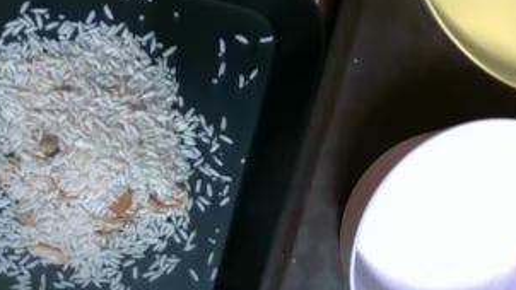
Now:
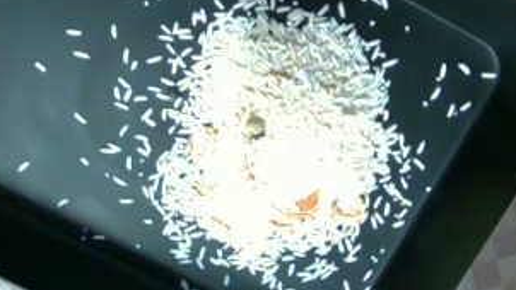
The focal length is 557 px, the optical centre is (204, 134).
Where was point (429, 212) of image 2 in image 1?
[249, 182]
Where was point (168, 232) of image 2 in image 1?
[3, 270]
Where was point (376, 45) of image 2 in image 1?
[151, 37]
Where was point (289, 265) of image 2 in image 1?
[132, 269]
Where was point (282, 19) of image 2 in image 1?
[53, 35]
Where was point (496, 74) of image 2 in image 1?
[272, 36]
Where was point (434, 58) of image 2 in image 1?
[211, 36]
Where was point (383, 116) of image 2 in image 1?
[178, 103]
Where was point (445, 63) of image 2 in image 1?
[222, 38]
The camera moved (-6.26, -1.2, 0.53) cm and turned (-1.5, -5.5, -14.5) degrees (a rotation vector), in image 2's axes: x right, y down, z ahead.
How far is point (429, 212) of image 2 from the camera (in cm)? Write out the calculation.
Match in image 1: (249, 182)
Lens distortion: small
Corrected for the turn = (249, 182) rotated by (1.5, 5.5, 14.5) degrees = (291, 185)
Parallax in x = 291 − 429 = -138 px
Pixels from centre = 291 − 204 = 87 px
Depth = (focal length × move right − pixels from centre × move ahead) / parallax = (557 × (-6.26) − 87 × 0.53) / (-138) = (-3486.82 − 46.11) / (-138) = -3532.93 / (-138) = 25.6 cm
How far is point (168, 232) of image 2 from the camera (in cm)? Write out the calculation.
Match in image 1: (3, 270)
Lens distortion: small
Corrected for the turn = (3, 270) rotated by (1.5, 5.5, 14.5) degrees = (37, 205)
Parallax in x = 37 − 168 = -131 px
Pixels from centre = 37 − 204 = -167 px
Depth = (focal length × move right − pixels from centre × move ahead) / parallax = (557 × (-6.26) − (-167) × 0.53) / (-131) = (-3486.82 − (-88.51)) / (-131) = -3398.31 / (-131) = 25.9 cm
